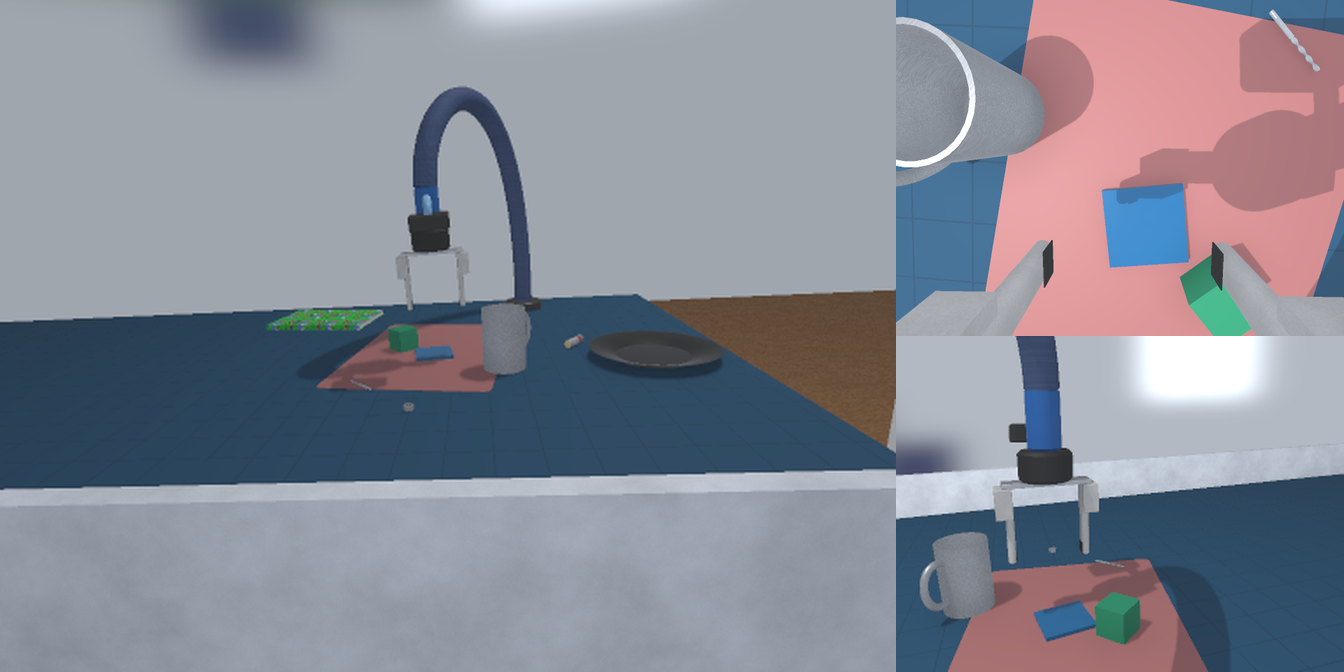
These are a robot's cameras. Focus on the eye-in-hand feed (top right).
Question: to point at the cube near (1212,302) how must the gripper move in left right and up down
Report lengths in millimetres. Tell me briefly.
Answer: Slide 59 mm to the right and 55 mm down.

Question: The tile near (1146,225) sideways from the fingers: how far in millimetres? Tell me briefly.
Answer: Best guess: 14 mm to the right.

Question: What's the fingertip-to-target distance if the target is the mug near (945,100) in millimetres? Tell me briefly.
Answer: 179 mm.

Question: Quick check: fingertips to the tile near (1146,225), along the approach axis, how far in millimetres? Tell me briefly.
Answer: Approximately 86 mm.

Question: How far to go forward till I'm level with the cube near (1212,302) in millimetres? Tell me briefly.
Answer: Estimated 49 mm.

